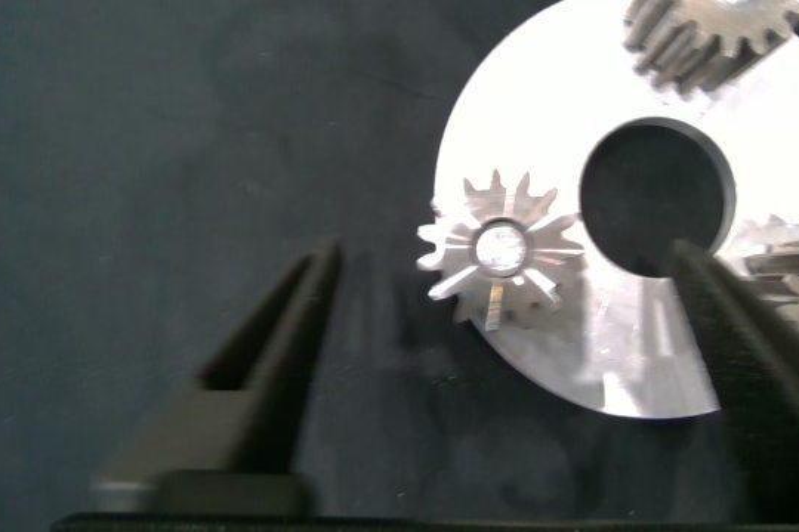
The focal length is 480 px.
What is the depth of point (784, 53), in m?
0.153
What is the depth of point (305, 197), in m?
0.157
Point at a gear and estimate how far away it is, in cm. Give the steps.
Pixel: (705, 39)
Edges: (628, 46), (777, 46)
Size in pixels = 777 - 628 = 149 px
Actual size: about 4.1 cm
Depth = focal length * actual size / size in pixels = 480 * 4.1 / 149 = 13.2 cm
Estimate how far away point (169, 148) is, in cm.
15.7
